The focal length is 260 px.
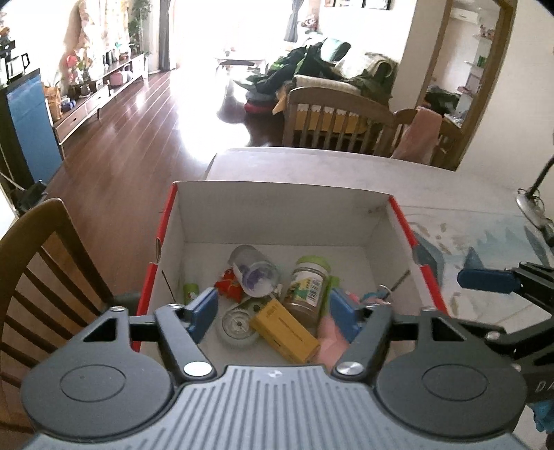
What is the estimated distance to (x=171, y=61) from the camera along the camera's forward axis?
3.336m

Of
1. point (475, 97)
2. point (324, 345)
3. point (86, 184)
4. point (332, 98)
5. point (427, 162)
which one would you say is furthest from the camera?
point (475, 97)

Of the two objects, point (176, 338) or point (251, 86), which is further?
point (251, 86)

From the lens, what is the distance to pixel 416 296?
24.8 centimetres

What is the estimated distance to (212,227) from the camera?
1.113 ft

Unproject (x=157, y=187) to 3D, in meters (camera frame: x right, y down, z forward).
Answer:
(-0.767, -0.309, 1.546)

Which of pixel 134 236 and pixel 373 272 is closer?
pixel 373 272

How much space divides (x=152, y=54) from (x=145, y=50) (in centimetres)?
15.9

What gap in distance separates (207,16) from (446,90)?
12.223 feet

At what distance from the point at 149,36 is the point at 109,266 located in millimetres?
3781

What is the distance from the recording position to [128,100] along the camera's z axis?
251.0cm

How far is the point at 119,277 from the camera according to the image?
109.9 centimetres

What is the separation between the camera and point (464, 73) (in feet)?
6.895

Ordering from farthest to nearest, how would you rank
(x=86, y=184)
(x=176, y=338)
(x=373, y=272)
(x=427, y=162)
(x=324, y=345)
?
(x=86, y=184) → (x=427, y=162) → (x=373, y=272) → (x=324, y=345) → (x=176, y=338)

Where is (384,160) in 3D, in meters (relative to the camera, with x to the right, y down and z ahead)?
(0.275, -0.194, 0.611)

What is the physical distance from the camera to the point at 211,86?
9.472ft

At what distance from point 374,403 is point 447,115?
357.0 cm

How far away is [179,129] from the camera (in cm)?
209.2

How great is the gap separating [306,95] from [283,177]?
59.2 cm

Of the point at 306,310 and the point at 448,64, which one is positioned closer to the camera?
the point at 306,310

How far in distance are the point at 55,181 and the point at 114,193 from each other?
65.0 centimetres

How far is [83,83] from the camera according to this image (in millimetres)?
1729

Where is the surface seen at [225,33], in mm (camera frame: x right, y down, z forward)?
(-814, -3245, 3211)
